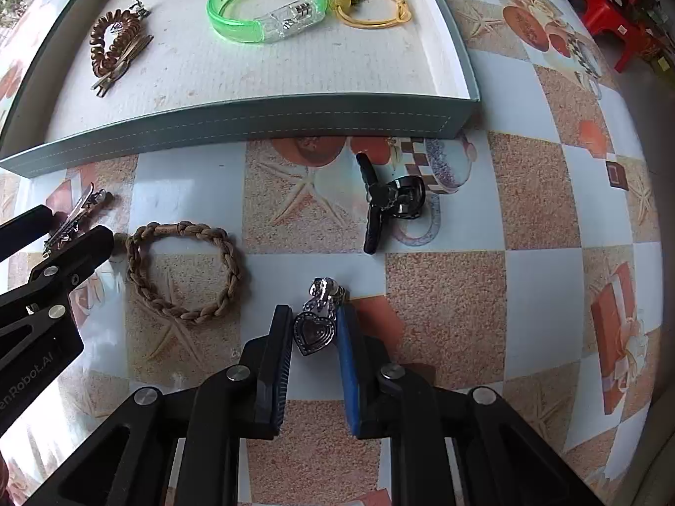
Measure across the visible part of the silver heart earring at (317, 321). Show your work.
True size ≈ 3.5 cm
Edges: (302, 354), (336, 282)
Size in pixels = sqrt((336 - 302)^2 + (354 - 282)^2) = 80 px
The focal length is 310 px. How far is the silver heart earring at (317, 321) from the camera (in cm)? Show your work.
Depth = focal length * true size / size in pixels = 310 * 3.5 / 80 = 13.6 cm
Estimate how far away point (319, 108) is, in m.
0.115
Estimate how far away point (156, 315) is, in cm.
13.1
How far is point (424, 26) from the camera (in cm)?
14.4
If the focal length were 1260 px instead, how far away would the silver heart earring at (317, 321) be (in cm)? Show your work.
Depth = focal length * true size / size in pixels = 1260 * 3.5 / 80 = 55.1 cm
